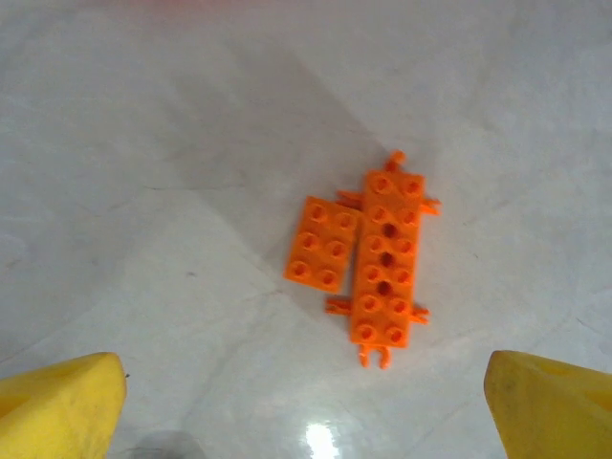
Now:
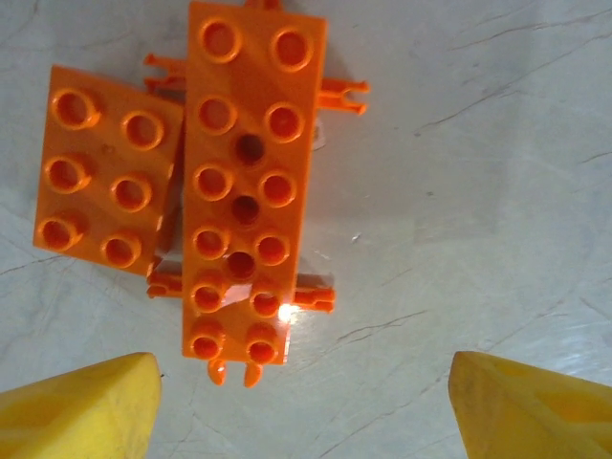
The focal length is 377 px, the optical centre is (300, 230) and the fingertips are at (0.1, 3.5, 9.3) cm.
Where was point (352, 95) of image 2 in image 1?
[434, 206]
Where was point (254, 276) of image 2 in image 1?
[391, 294]
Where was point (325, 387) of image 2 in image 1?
[424, 380]
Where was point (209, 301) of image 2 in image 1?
[369, 306]
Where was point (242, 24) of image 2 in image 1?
[390, 178]
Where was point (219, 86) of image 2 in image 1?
[380, 202]
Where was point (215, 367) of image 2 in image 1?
[363, 353]
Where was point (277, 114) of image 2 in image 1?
[405, 213]
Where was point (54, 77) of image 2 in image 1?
[309, 200]
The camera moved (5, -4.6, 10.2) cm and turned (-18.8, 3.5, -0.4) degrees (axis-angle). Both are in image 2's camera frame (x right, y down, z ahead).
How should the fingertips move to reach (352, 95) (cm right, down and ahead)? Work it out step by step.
Match in image 1: (434, 206)
Lens distortion: small
Corrected for the turn = (434, 206) rotated by (18.8, -3.5, 0.4) degrees = (418, 77)
Disparity in x = 418 − 352 = 66 px
Pixels from centre = 418 − 300 = 118 px
Depth = (focal length × move right − pixels from centre × move ahead) / disparity = (377 × 5 − 118 × 10.2) / 66 = (1885 − 1203.6) / 66 = 681.4 / 66 = 10.3 cm
Right of the camera = (x − centre x) × depth / focal length = (352 − 300) × 10.3 / 377 = 1.4 cm
Down from the camera = (y − centre y) × depth / focal length = (95 − 230) × 10.3 / 377 = -3.7 cm
From the fingertips = (right, down, depth) − fingertips = (1.4, -3.7, 10.3) − (0.1, 3.5, 9.3) = (1.3, -7.2, 1.0) cm
Between the fingers? no
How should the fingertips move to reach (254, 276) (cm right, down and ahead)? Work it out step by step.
Match in image 1: (391, 294)
Lens distortion: small
Corrected for the turn = (391, 294) rotated by (18.8, -3.5, 0.4) degrees = (367, 170)
Disparity in x = 367 − 254 = 113 px
Pixels from centre = 367 − 300 = 67 px
Depth = (focal length × move right − pixels from centre × move ahead) / disparity = (377 × 5 − 67 × 10.2) / 113 = (1885 − 683.4) / 113 = 1201.6 / 113 = 10.6 cm
Right of the camera = (x − centre x) × depth / focal length = (254 − 300) × 10.6 / 377 = -1.3 cm
Down from the camera = (y − centre y) × depth / focal length = (276 − 230) × 10.6 / 377 = 1.3 cm
From the fingertips = (right, down, depth) − fingertips = (-1.3, 1.3, 10.6) − (0.1, 3.5, 9.3) = (-1.4, -2.2, 1.3) cm
Between the fingers? no
